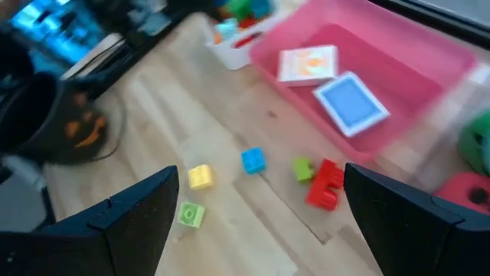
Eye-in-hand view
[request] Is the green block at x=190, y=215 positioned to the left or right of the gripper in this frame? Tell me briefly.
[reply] Easy: left.
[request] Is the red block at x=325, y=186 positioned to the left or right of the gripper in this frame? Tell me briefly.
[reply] Easy: right.
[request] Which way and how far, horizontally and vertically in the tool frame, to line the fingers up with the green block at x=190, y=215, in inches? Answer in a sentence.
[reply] To line the gripper up with the green block at x=190, y=215 in its own frame, it should move 3.7 inches to the left and 7.7 inches down.
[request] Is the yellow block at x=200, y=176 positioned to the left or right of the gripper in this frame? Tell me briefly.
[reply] Easy: left.
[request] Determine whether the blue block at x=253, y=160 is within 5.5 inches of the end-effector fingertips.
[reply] no
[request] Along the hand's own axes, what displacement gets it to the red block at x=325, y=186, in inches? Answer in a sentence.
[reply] The fingertips will meet the red block at x=325, y=186 after a gripper-frame move of 3.8 inches to the right, 4.7 inches down and 7.3 inches forward.
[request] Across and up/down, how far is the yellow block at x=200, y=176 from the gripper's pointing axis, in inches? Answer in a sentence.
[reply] Move 3.2 inches to the left and 5.8 inches down.
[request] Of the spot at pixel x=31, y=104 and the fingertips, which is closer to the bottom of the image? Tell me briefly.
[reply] The fingertips are closer to the bottom edge than the spot at pixel x=31, y=104.
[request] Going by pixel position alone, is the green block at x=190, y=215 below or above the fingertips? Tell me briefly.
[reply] In the picture, the green block at x=190, y=215 is below the fingertips.
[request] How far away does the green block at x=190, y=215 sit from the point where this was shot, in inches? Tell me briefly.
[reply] Roughly 15.3 inches.
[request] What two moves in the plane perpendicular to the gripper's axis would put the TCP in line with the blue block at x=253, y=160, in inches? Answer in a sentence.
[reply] The alignment correction needed for the blue block at x=253, y=160 in gripper coordinates is 0.1 inches to the right and 4.5 inches down.
